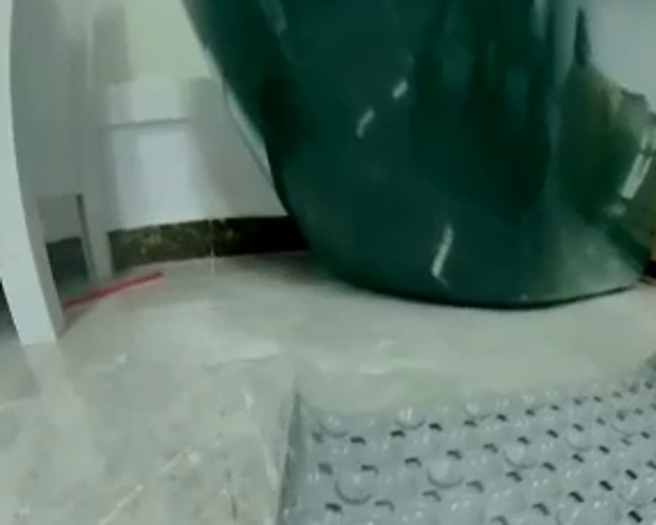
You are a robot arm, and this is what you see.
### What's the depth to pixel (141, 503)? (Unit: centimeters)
about 15 cm

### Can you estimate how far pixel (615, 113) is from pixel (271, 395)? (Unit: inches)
about 25 in

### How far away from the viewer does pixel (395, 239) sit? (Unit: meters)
about 0.49 m

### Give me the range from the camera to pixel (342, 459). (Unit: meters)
about 0.18 m

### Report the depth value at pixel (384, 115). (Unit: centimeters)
about 44 cm

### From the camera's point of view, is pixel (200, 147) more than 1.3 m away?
no

